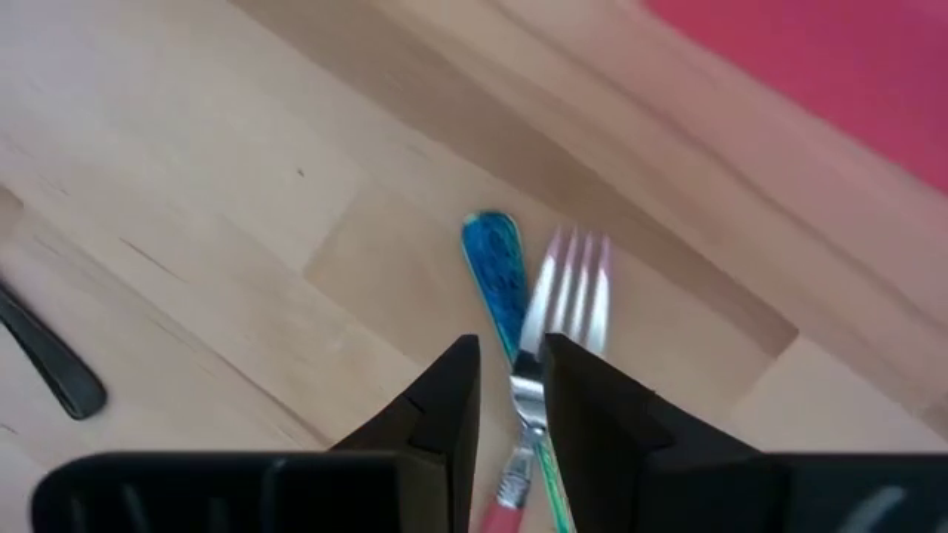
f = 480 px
the blue utensil located at (x=496, y=264) distance to camera:
16.3 centimeters.
jaw alignment to the blue utensil located at (x=496, y=264):
Left: 0.2 centimeters, up: 0.1 centimeters.
the red-handled fork located at (x=571, y=298) distance (gripper tips):
5.6 centimeters.
